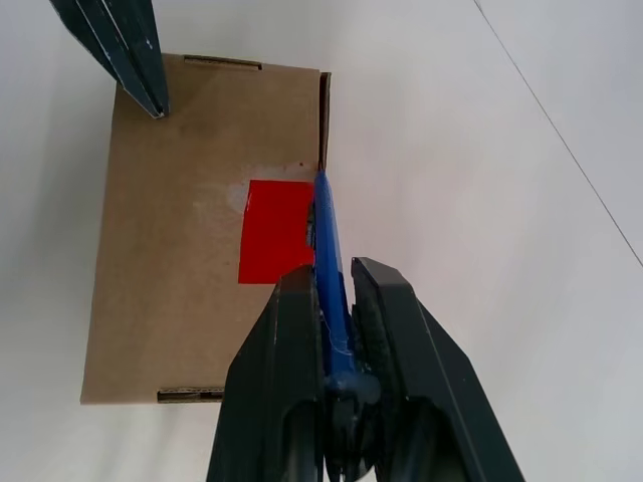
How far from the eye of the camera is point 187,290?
0.125 meters

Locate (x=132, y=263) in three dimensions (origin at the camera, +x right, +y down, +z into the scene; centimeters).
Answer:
(-5.7, 0.8, 12.4)

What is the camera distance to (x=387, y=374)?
62 mm

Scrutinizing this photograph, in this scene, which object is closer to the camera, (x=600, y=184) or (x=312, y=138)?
(x=312, y=138)

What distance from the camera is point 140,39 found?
12.6 cm

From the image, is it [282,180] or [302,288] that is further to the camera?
[282,180]

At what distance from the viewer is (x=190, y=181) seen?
13.4 centimetres

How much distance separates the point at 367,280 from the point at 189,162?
3.32 inches

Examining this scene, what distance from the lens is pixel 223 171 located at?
13.6 centimetres

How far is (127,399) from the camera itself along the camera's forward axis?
0.384ft

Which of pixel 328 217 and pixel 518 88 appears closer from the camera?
pixel 328 217

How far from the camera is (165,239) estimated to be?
0.128 meters

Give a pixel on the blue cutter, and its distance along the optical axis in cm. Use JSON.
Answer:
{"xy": [327, 226], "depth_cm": 10.1}

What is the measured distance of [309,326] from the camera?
6.6 centimetres

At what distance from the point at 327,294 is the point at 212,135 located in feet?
0.277

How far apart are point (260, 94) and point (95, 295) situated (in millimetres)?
87

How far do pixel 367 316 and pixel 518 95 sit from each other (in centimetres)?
26.4

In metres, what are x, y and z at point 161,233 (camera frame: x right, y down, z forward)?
(-0.049, -0.002, 0.128)
